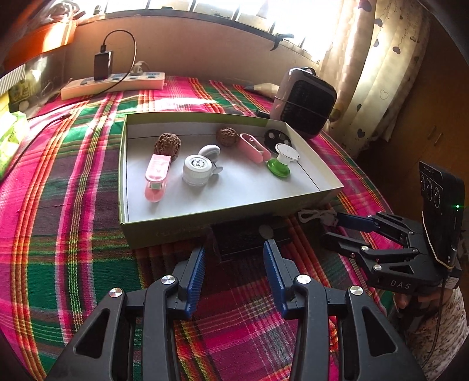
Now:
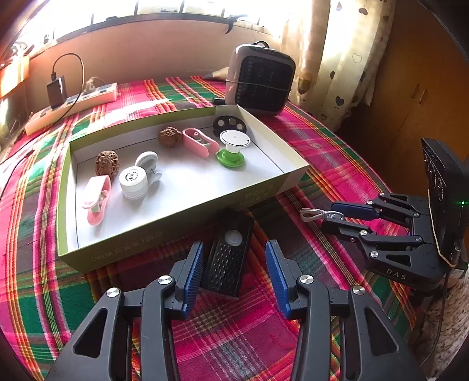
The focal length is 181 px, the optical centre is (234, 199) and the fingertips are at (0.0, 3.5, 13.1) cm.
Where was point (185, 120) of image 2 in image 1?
[241, 125]
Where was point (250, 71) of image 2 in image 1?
[298, 93]
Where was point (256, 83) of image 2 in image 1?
[302, 105]
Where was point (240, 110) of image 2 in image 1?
[287, 127]
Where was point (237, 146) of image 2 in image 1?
[290, 158]
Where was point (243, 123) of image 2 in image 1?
[289, 140]
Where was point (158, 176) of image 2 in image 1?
[219, 169]
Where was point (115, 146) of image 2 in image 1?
[174, 131]
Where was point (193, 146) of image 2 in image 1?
[249, 150]
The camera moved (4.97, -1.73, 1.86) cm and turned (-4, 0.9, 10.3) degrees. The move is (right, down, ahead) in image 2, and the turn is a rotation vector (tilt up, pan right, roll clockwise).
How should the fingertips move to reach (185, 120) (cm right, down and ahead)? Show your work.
In image 1: (241, 125)
Lens distortion: too large to triangulate
Depth by eye ≈ 21.8 cm
Right of the camera ≈ -6.5 cm
Down from the camera ≈ -10.4 cm
From the fingertips = (right, down, depth) − fingertips = (-6.5, -10.4, 21.8) − (0.0, 3.5, 13.1) = (-6.5, -13.9, 8.7) cm
Would the fingertips close on that exact spot? no
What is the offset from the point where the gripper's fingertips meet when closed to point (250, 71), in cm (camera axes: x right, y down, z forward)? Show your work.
In image 1: (298, 93)
Lens distortion: too large to triangulate
Depth by eye ≈ 24.0 cm
Right of the camera ≈ 2.6 cm
Down from the camera ≈ -20.9 cm
From the fingertips = (right, down, depth) − fingertips = (2.6, -20.9, 24.0) − (0.0, 3.5, 13.1) = (2.6, -24.4, 10.9) cm
Would the fingertips close on that exact spot? no
